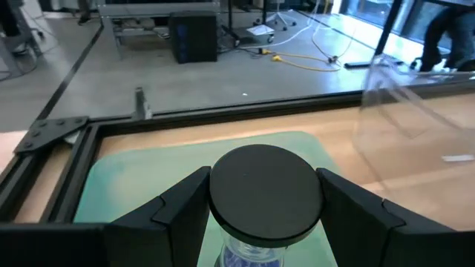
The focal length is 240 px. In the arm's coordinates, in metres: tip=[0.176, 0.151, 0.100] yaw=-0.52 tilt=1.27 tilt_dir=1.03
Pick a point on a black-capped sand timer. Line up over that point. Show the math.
Black-capped sand timer: pixel (265, 194)
Spot straight below the gripper: (261, 177)
Gap right in the image ~ -0.001 m
Gap up in the image ~ -0.016 m
Image right, in the arm's axes = (cos(yaw), sin(yaw)) = (cos(-0.52), sin(-0.52)) = (0.868, -0.497)
Image up, in the arm's axes = (-sin(yaw), cos(yaw)) = (0.497, 0.868)
Move = gap right * image right + gap up * image up = -0.001 * (0.868, -0.497) + (-0.016) * (0.497, 0.868) = (-0.009, -0.013) m
New position = tip + move = (0.176, 0.151) + (-0.009, -0.013) = (0.167, 0.138) m
Distance to move = sqrt((-0.009)**2 + (-0.013)**2) = 0.016 m
Already lined up (within 0.02 m)? 0.016 < 0.02, so yes
